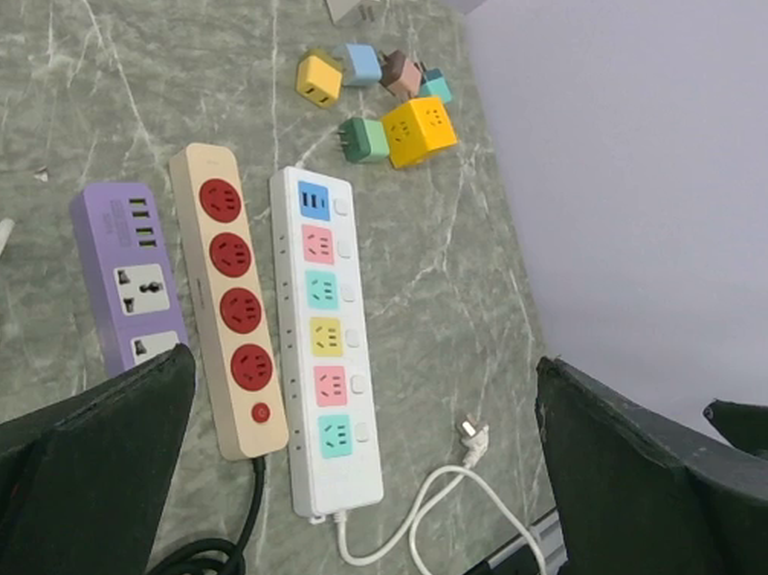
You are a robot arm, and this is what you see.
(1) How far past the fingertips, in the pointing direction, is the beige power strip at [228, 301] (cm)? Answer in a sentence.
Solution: The forward offset of the beige power strip at [228, 301] from the gripper's fingertips along the tool axis is 20.4 centimeters.
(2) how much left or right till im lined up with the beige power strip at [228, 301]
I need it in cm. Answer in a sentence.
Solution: The off-center distance of the beige power strip at [228, 301] from the gripper centerline is 11.8 centimeters to the left.
